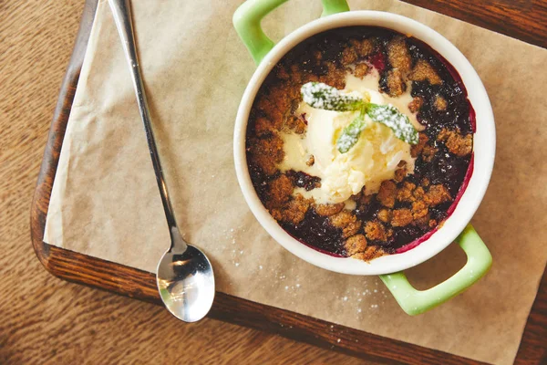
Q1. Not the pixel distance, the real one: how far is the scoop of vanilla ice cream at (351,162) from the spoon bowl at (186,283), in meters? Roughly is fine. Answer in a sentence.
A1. Taking depth into account, the scoop of vanilla ice cream at (351,162) and the spoon bowl at (186,283) are 0.11 meters apart.

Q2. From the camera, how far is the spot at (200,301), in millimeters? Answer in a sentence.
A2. The spot at (200,301) is at a depth of 420 millimeters.

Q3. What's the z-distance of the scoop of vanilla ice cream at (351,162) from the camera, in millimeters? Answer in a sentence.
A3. The scoop of vanilla ice cream at (351,162) lies at roughly 375 millimeters from the camera.

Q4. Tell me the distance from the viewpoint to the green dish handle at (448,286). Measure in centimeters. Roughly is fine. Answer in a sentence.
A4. Seen from the camera, the green dish handle at (448,286) lies at a depth of 37 centimeters.

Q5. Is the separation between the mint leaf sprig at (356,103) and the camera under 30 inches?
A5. yes

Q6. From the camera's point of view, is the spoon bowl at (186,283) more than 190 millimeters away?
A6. yes

